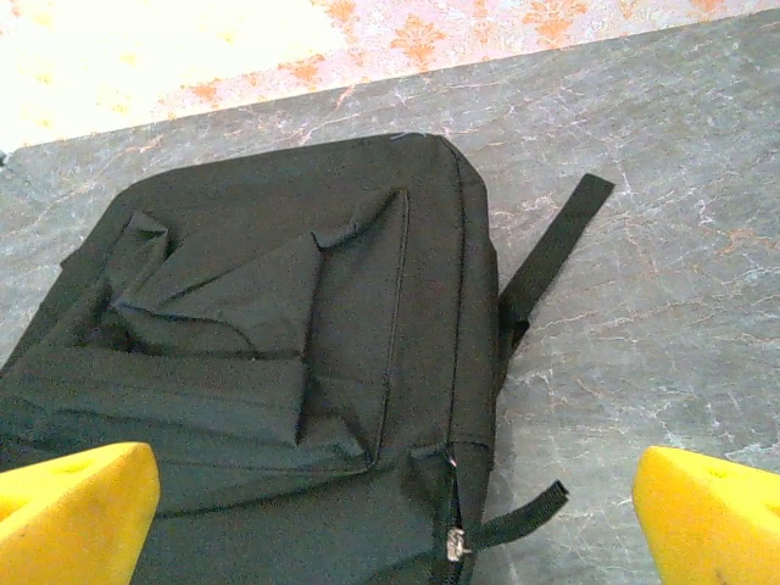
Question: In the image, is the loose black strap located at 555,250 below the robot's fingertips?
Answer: no

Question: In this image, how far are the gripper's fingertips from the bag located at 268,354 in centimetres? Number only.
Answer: 18.7

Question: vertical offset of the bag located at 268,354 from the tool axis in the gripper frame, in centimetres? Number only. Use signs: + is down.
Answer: 7.7

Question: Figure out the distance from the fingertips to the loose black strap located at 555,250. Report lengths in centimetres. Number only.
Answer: 31.7

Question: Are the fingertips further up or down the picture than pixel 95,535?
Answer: up

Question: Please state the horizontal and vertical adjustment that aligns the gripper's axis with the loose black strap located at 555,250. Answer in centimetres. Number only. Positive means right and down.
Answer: 12.6, 6.5

